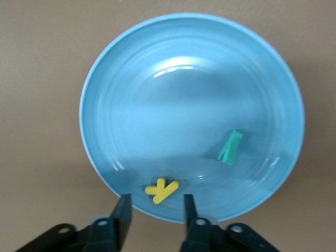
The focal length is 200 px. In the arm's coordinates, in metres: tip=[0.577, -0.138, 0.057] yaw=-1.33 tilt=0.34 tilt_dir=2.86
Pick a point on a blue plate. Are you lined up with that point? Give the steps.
Blue plate: pixel (157, 78)
Spot straight below the gripper: (168, 168)
Error right in the picture ≈ -0.008 m
Error up in the picture ≈ 0.092 m
Picture right, in the arm's axes = (cos(yaw), sin(yaw)) = (cos(-1.33), sin(-1.33)) = (0.238, -0.971)
Picture up, in the arm's axes = (-sin(yaw), cos(yaw)) = (0.971, 0.238)
Move = error right × picture right + error up × picture up = -0.008 × (0.238, -0.971) + 0.092 × (0.971, 0.238) = (0.087, 0.030) m
Goal = tip + move = (0.577, -0.138) + (0.087, 0.030) = (0.664, -0.108) m
Distance to move = √(0.087² + 0.030²) = 0.092 m
Lined up (within 0.02 m)? 0.092 ≥ 0.02, so no
